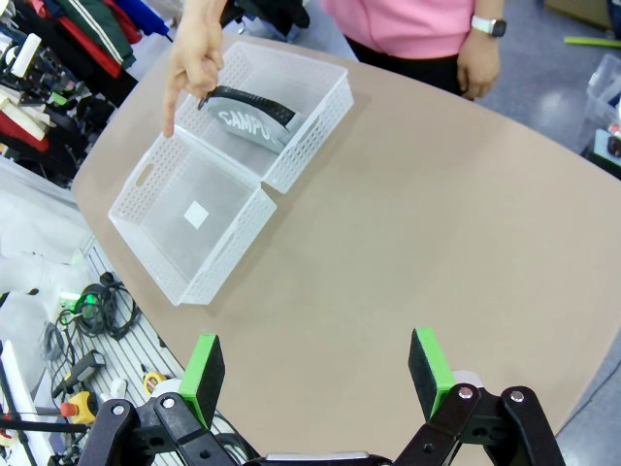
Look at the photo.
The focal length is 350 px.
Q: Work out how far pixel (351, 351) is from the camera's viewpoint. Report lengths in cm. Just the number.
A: 43.1
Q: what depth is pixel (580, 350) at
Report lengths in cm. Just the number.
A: 31.6
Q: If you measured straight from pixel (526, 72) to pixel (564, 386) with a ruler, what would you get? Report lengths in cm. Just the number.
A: 163.0
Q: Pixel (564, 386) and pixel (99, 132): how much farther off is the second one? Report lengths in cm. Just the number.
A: 259.1
